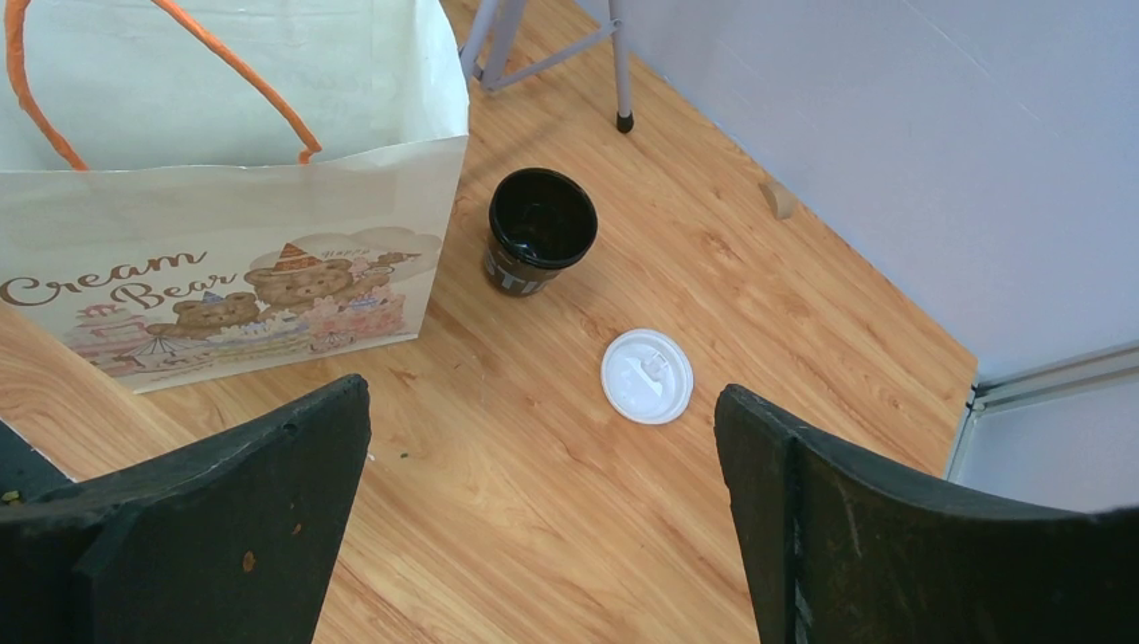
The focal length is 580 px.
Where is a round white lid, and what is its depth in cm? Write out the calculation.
Position in the image: (646, 368)
Opposite edges: (648, 329), (648, 423)
Size in the image = 423 − 329 = 94 px
Physical size ≈ 9.1 cm
Distance from the camera = focal length × physical size / size in the image = 580 × 9.1 / 94 = 56.1 cm
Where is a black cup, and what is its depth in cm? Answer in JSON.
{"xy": [543, 215], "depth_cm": 51.8}
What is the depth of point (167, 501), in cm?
7.4
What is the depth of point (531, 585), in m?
0.460
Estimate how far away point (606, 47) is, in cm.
71.7
